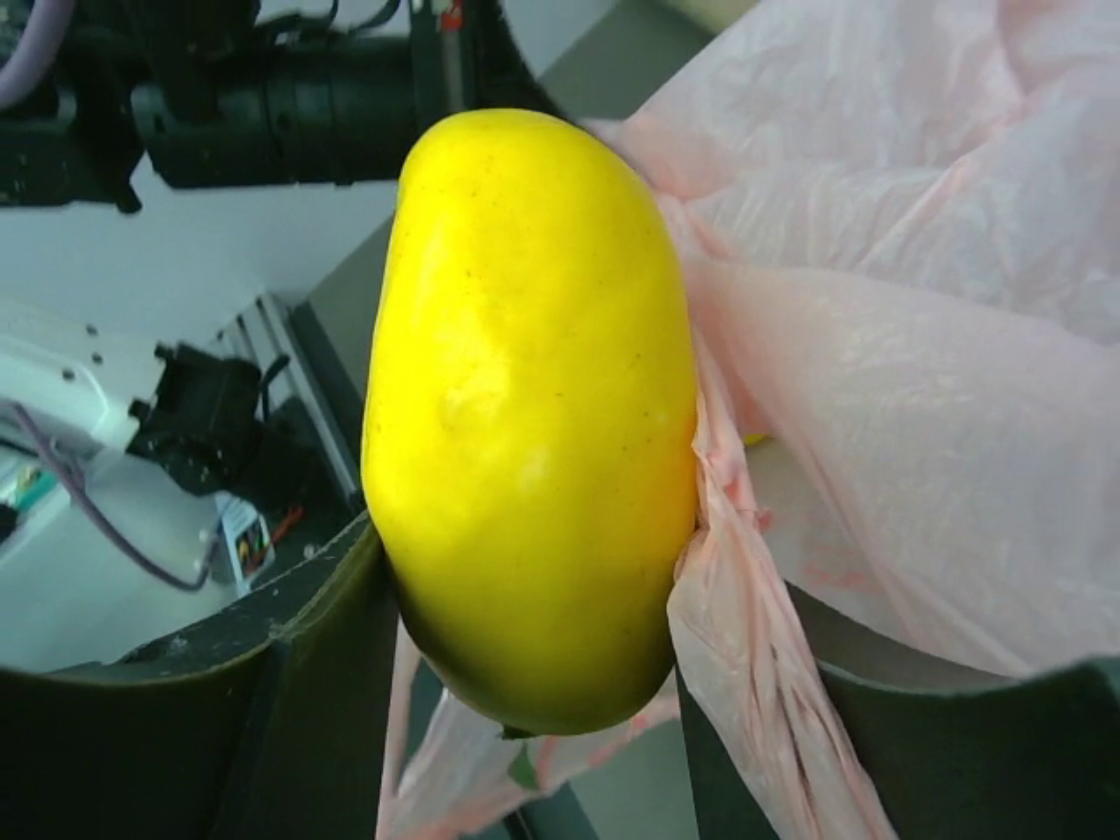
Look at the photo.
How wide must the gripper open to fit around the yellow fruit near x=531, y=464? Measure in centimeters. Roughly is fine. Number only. 5
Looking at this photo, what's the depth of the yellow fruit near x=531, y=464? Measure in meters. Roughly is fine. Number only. 0.10
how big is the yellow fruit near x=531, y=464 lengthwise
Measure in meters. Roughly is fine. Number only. 0.11
